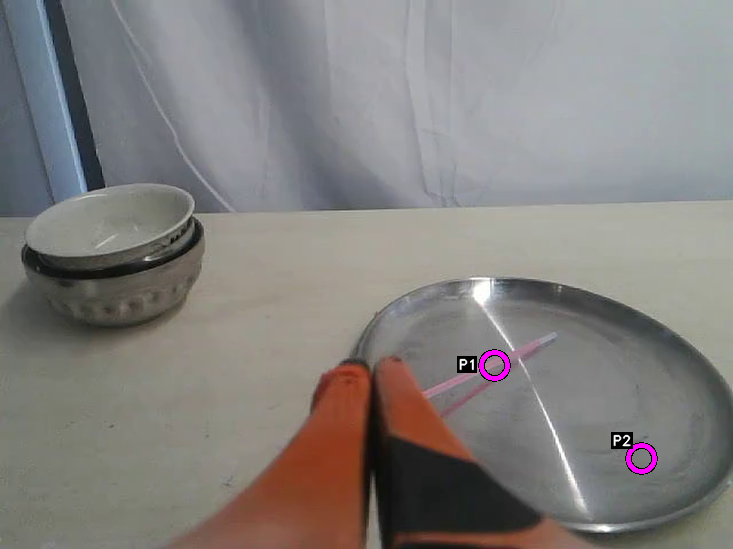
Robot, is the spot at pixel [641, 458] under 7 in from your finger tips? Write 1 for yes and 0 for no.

0

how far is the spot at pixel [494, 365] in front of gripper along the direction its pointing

10.9 in

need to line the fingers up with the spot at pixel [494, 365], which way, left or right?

Right

